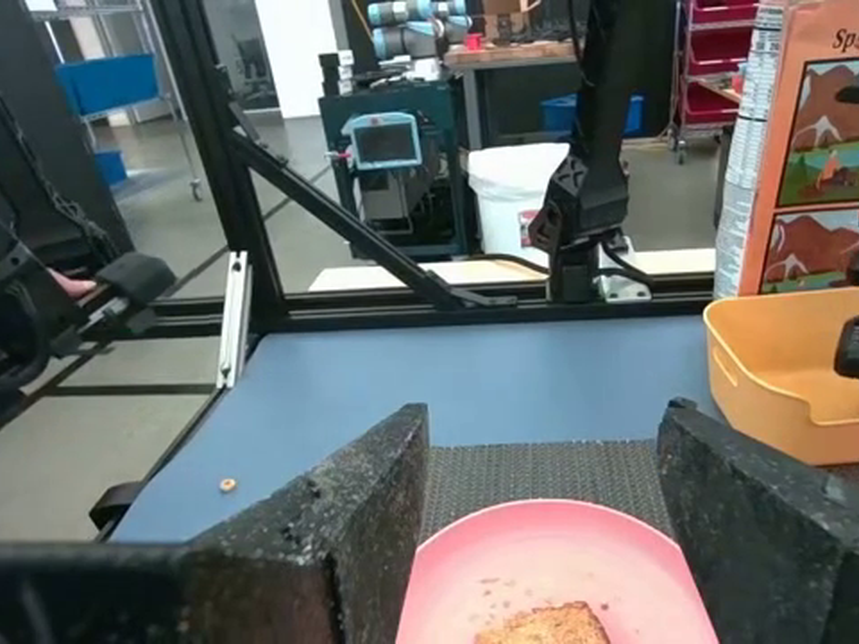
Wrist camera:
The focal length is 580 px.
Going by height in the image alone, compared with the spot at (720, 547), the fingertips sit higher.
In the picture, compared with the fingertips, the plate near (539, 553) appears lower.
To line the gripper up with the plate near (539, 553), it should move 2 centimeters to the right and 21 centimeters down.
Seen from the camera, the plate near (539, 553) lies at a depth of 36 centimeters.
